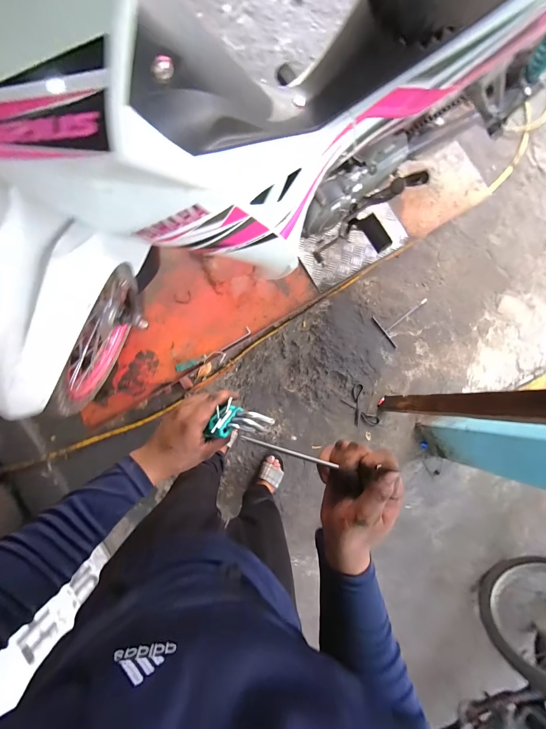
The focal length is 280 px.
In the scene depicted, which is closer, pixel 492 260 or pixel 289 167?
pixel 289 167

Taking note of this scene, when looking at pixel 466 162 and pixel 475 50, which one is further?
pixel 466 162

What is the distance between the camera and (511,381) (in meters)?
1.435

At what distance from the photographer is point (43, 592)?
29.8 centimetres

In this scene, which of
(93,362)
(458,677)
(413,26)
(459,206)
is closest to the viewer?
(413,26)

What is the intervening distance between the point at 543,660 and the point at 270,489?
1.329m

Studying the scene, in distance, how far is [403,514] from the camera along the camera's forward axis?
1.436 metres

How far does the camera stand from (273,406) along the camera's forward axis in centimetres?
134.8

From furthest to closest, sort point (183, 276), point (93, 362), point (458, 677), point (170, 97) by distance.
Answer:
point (458, 677) > point (183, 276) > point (93, 362) > point (170, 97)

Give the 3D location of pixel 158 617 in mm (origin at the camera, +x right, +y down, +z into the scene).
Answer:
(-105, 230, 257)

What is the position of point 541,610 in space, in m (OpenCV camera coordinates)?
(1.046, 0.959, 1.096)

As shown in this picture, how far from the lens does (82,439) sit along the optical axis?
1.294 metres

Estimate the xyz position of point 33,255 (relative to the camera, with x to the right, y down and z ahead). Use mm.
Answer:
(-296, -134, 347)

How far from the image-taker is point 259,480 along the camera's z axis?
127.7 centimetres

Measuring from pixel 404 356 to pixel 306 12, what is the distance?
2.015m

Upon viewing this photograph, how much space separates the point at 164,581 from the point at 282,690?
238mm

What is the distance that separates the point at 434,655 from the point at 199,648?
174.1 cm

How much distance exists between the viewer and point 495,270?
1509 mm

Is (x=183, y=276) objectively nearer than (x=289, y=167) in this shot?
No

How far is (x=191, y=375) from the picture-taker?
1.339 m

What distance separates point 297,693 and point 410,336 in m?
1.437

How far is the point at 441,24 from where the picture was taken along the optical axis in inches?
16.93

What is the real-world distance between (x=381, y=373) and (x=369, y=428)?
0.901 ft
